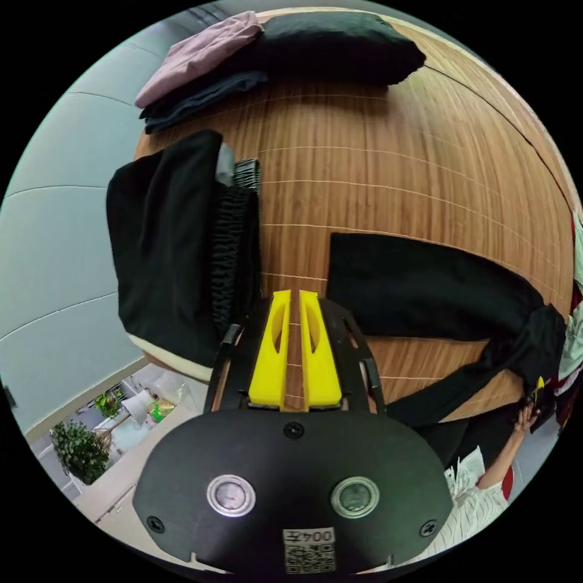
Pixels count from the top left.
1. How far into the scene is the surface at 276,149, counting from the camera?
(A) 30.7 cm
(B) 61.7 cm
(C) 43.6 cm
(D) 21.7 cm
D
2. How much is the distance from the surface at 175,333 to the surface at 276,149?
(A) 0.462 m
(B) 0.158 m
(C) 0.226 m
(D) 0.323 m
D
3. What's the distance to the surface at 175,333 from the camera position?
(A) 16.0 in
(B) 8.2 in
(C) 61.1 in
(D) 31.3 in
B
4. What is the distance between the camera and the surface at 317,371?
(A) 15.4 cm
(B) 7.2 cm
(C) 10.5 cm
B
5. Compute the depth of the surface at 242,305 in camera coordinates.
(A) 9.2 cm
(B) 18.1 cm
B
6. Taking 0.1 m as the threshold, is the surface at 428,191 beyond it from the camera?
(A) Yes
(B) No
A
